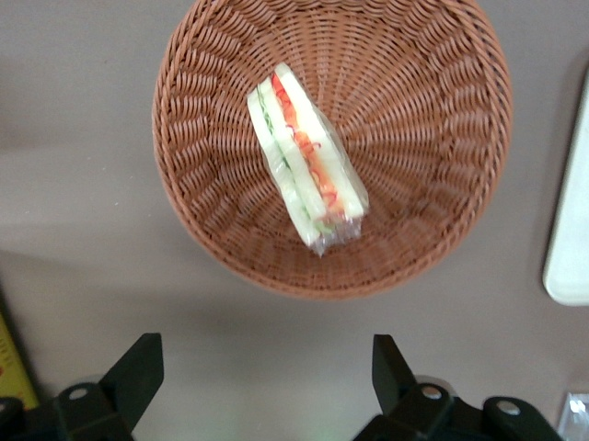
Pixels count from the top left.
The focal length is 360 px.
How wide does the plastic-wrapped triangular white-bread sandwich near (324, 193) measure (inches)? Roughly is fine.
2
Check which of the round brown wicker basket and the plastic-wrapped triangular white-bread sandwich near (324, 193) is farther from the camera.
round brown wicker basket
